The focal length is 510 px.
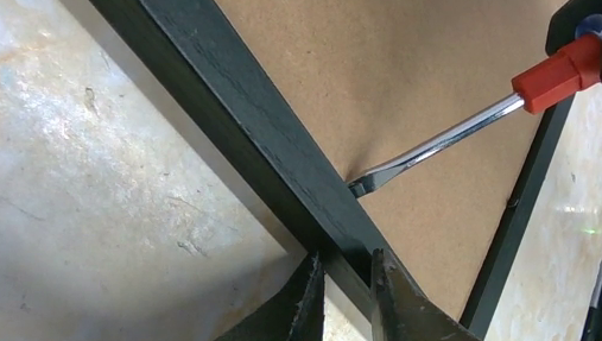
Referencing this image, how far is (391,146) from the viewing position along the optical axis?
6.50 inches

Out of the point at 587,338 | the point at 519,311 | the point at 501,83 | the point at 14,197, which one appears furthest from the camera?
the point at 587,338

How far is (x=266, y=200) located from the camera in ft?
0.449

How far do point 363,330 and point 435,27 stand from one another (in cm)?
10.9

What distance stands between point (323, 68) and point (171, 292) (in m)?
0.072

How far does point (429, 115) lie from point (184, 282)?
4.08 inches

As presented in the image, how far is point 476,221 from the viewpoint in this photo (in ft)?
0.663

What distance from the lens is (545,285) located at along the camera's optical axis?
0.899ft

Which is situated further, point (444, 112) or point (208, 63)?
point (444, 112)

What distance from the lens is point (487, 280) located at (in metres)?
0.200

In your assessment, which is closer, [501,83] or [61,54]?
[61,54]

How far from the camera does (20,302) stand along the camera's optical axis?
0.100 meters

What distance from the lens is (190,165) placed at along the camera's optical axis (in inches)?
4.89

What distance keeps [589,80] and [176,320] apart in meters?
0.120

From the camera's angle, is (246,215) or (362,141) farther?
(362,141)

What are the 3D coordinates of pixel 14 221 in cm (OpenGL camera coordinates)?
(-5.3, -1.0, -9.9)

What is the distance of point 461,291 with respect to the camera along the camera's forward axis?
0.193 metres

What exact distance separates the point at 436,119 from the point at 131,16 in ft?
0.372

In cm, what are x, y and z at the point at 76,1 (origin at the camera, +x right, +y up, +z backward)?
(-4.4, 3.3, -10.7)

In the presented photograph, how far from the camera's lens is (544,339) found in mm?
275

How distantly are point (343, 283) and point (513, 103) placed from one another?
0.236 ft

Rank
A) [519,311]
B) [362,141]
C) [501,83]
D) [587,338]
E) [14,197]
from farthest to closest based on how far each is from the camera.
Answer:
[587,338] → [519,311] → [501,83] → [362,141] → [14,197]

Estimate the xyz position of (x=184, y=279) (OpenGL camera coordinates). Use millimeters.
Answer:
(-27, -26, -122)
